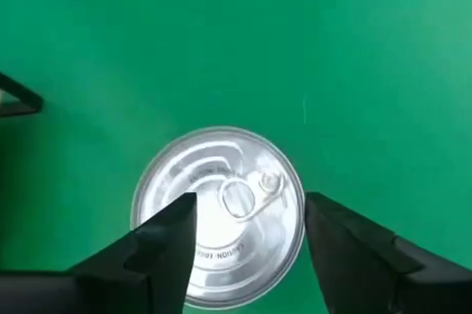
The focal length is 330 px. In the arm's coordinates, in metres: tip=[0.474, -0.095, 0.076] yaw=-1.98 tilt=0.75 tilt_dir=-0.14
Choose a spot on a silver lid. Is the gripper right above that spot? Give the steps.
Silver lid: pixel (220, 215)
Spot straight below the gripper: (269, 222)
Error right in the picture ≈ -0.022 m
Error up in the picture ≈ 0.003 m
Picture right, in the arm's axes = (cos(yaw), sin(yaw)) = (cos(-1.98), sin(-1.98)) = (-0.398, -0.917)
Picture up, in the arm's axes = (-sin(yaw), cos(yaw)) = (0.917, -0.398)
Move = error right * picture right + error up * picture up = -0.022 * (-0.398, -0.917) + 0.003 * (0.917, -0.398) = (0.012, 0.019) m
New position = tip + move = (0.474, -0.095) + (0.012, 0.019) = (0.486, -0.076) m
Distance to move = sqrt(0.012^2 + 0.019^2) = 0.022 m
Lined up (within 0.02 m)? 0.022 >= 0.02, so no
